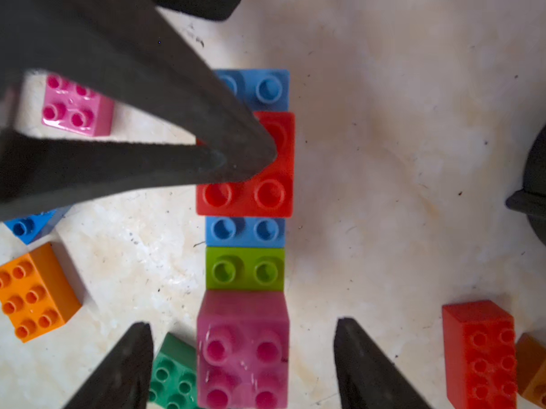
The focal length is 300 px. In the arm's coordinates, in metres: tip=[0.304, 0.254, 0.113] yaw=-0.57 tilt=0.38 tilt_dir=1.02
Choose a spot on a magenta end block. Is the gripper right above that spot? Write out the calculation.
Magenta end block: at (244, 355)
Spot straight below the gripper: (239, 343)
Error right in the picture ~ 0.000 m
Error up in the picture ~ -0.004 m
Picture right, in the arm's axes = (cos(yaw), sin(yaw)) = (cos(-0.57), sin(-0.57)) = (0.842, -0.540)
Picture up, in the arm's axes = (-sin(yaw), cos(yaw)) = (0.540, 0.842)
Move = error right * picture right + error up * picture up = 0.000 * (0.842, -0.540) + (-0.004) * (0.540, 0.842) = (-0.002, -0.003) m
New position = tip + move = (0.304, 0.254) + (-0.002, -0.003) = (0.302, 0.251) m
Length of the move = sqrt((-0.002)**2 + (-0.003)**2) = 0.004 m
Lined up (within 0.02 m)? 0.004 < 0.02, so yes
